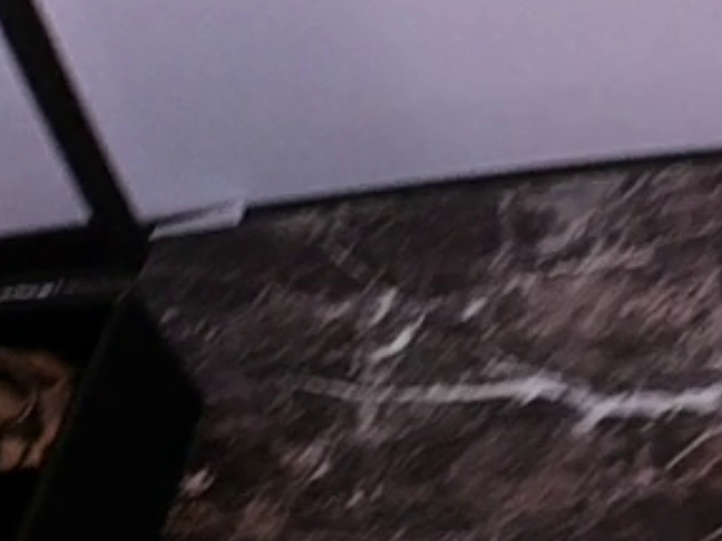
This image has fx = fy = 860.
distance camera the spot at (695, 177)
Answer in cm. It's 41.4 centimetres away.
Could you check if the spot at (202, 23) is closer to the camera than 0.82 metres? Yes.
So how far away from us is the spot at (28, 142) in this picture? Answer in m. Roughly 0.342 metres.
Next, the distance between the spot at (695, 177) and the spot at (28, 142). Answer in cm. I'd say 31.6 centimetres.
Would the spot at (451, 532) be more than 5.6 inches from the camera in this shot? Yes.
